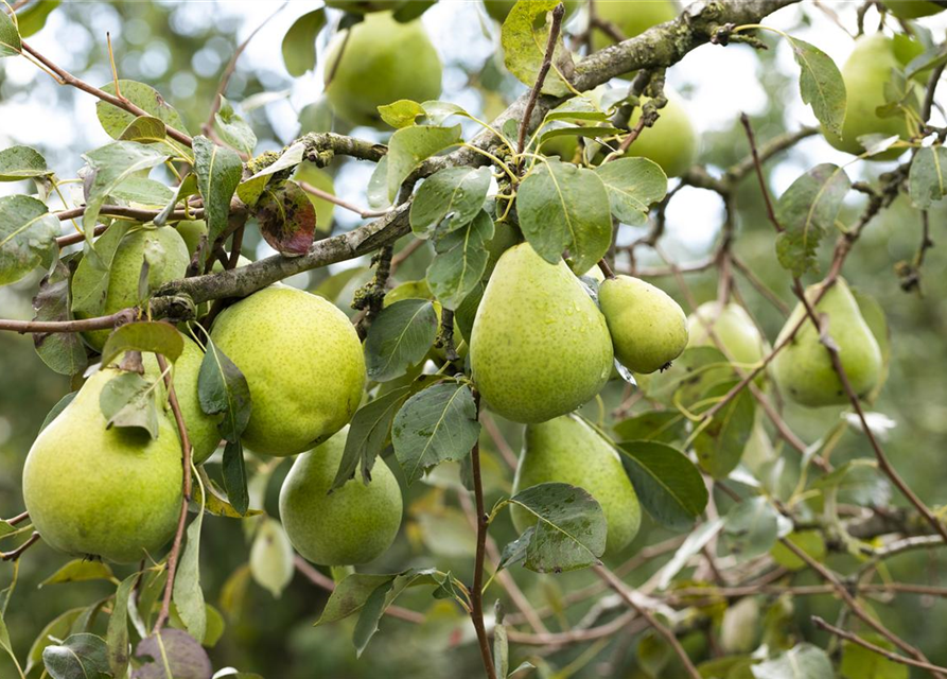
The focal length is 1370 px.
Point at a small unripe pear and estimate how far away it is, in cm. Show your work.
Pixel: (104, 483)
Edge pixels: (62, 413), (153, 557)
Span in pixels = √((153 - 62)² + (557 - 413)²) = 170 px
Physical span ≈ 7.8 cm
Distance from the camera = focal length · physical span / span in pixels = 1370 · 7.8 / 170 = 62.9 cm
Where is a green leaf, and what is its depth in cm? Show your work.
Pixel: (191, 584)
Edge pixels: (191, 636), (197, 512)
Span in pixels = √((197 - 191)² + (636 - 512)²) = 124 px
Physical span ≈ 5.7 cm
Distance from the camera = focal length · physical span / span in pixels = 1370 · 5.7 / 124 = 63.0 cm
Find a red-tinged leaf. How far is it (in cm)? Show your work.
Pixel: (286, 219)
Edge pixels: (279, 188), (296, 255)
Span in pixels = √((296 - 279)² + (255 - 188)²) = 69 px
Physical span ≈ 3.5 cm
Distance from the camera = focal length · physical span / span in pixels = 1370 · 3.5 / 69 = 69.5 cm
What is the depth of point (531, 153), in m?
0.697
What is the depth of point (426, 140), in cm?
65.0
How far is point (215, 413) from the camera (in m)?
0.652
